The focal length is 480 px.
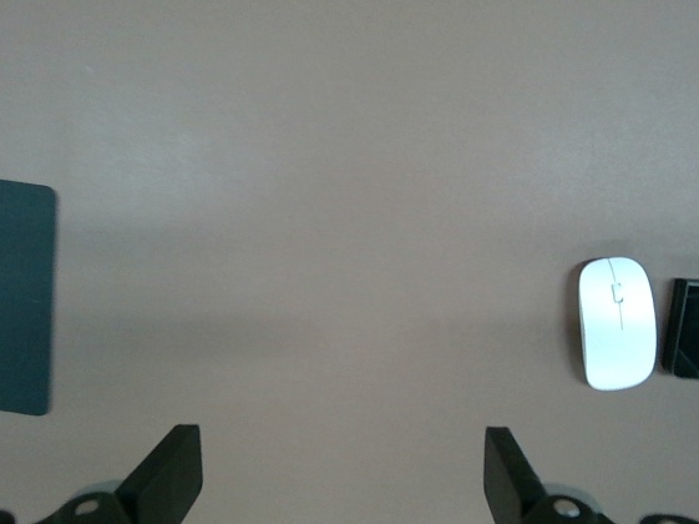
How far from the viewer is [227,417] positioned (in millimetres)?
433

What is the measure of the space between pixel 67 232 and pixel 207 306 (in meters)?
0.13

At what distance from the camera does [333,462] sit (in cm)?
43.1

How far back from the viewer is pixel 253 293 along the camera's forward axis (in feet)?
1.37

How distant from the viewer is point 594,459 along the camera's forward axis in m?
0.41

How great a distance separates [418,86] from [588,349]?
251 mm

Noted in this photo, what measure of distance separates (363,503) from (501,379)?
0.554 ft

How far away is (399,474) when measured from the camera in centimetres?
42.7

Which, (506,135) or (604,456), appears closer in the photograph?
(506,135)

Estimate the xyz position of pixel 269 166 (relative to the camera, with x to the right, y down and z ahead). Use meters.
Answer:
(-0.065, -0.078, 0.402)

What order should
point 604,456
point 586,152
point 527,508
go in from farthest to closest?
point 604,456, point 586,152, point 527,508

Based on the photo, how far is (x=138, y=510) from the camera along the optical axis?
116mm

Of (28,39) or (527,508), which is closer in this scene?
(527,508)

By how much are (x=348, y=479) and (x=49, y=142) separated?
1.269 feet

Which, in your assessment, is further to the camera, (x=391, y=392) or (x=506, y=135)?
(x=391, y=392)

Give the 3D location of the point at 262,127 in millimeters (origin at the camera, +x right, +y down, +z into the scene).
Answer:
(-71, -109, 398)

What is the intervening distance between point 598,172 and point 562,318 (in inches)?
4.86

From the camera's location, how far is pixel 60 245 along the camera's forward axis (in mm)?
424

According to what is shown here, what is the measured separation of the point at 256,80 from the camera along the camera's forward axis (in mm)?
394

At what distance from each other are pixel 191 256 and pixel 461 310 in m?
0.23

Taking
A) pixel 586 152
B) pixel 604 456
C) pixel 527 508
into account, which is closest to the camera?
pixel 527 508

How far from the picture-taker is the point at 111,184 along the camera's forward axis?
414 mm

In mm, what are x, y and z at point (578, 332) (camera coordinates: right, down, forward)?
(195, 60, 399)
